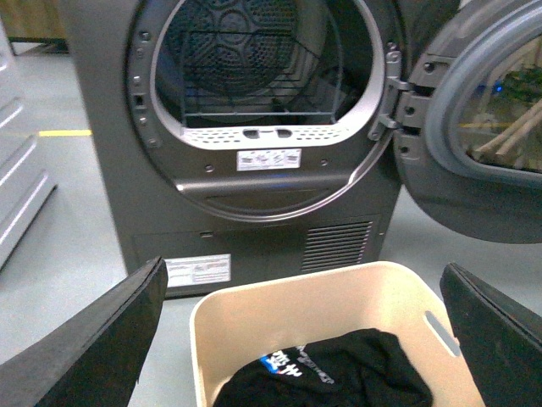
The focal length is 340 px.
| nearer to lens (the point at (21, 303) / the black T-shirt located at (340, 376)) | the black T-shirt located at (340, 376) |
| distance camera to the point at (384, 208) | 72.4 centimeters |
| lens-to-point at (379, 192) distance | 70.0 centimeters |
| lens-to-point at (301, 213) distance | 68.5 centimeters |
| camera range to the point at (338, 380) | 49.4 centimeters |
| distance between the black T-shirt located at (340, 376) and the point at (21, 303) | 65.7 centimeters |
